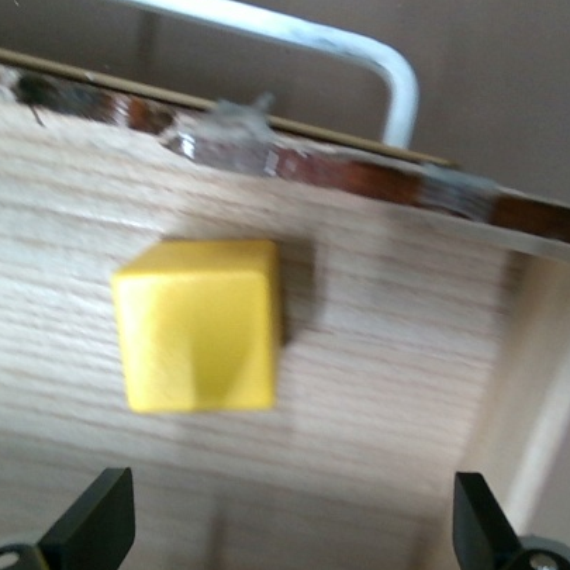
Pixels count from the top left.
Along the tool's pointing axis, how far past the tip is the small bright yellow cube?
12 mm
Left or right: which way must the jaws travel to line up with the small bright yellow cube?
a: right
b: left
b
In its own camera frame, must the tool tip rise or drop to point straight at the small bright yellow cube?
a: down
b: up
b
